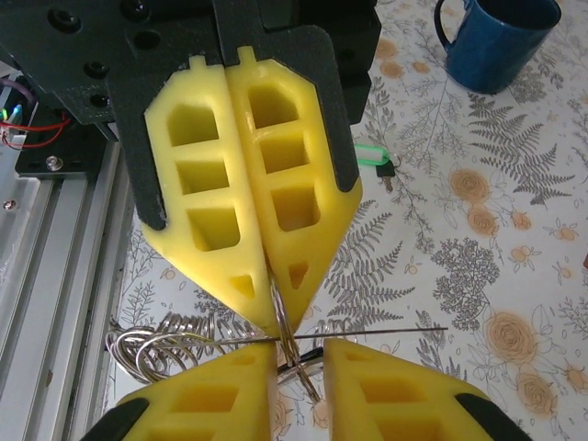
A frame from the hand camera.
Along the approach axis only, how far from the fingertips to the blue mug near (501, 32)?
approximately 33 centimetres
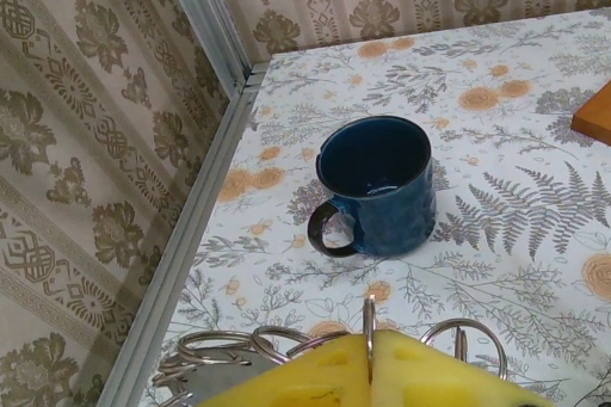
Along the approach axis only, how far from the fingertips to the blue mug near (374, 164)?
approximately 30 centimetres
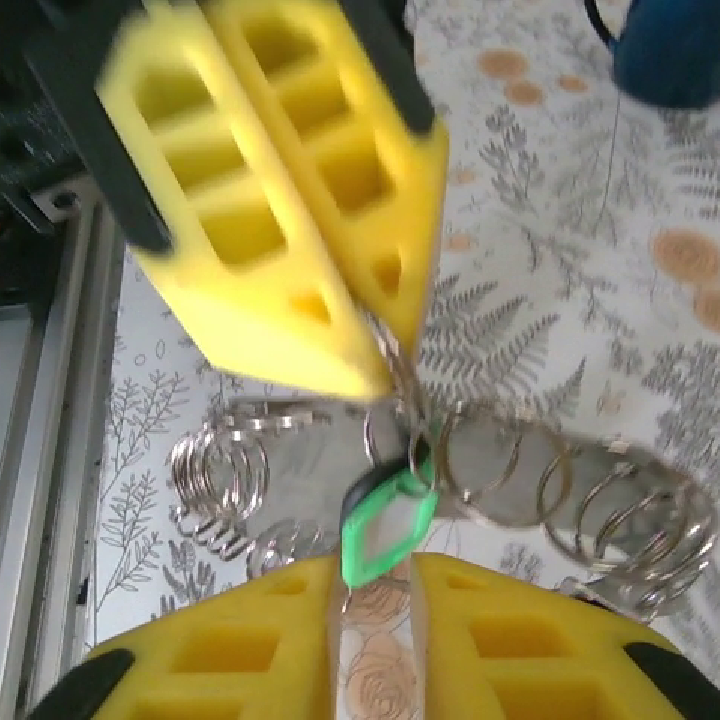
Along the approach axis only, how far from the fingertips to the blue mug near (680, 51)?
approximately 35 centimetres
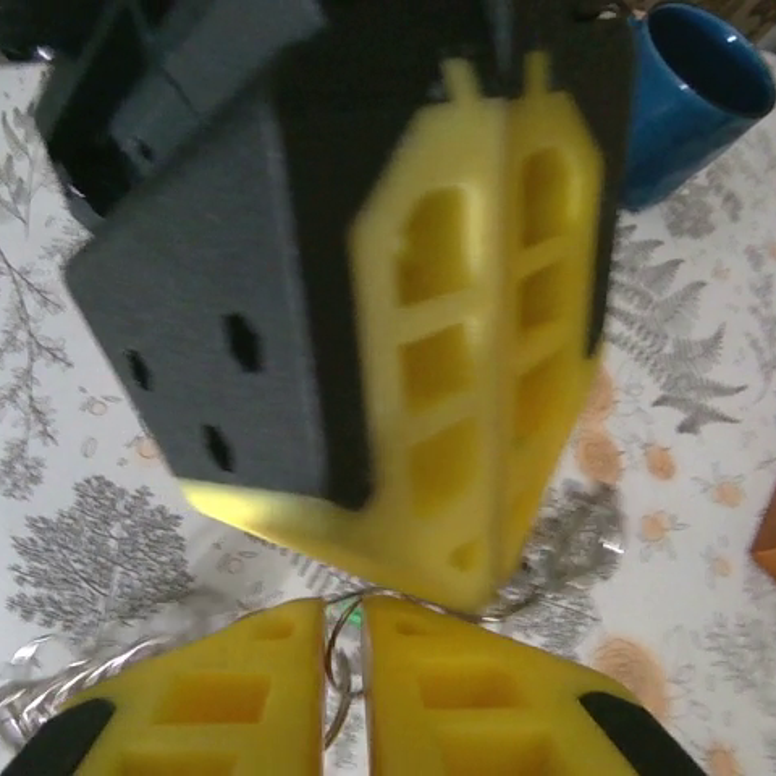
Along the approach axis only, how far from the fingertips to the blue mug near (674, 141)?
approximately 30 centimetres
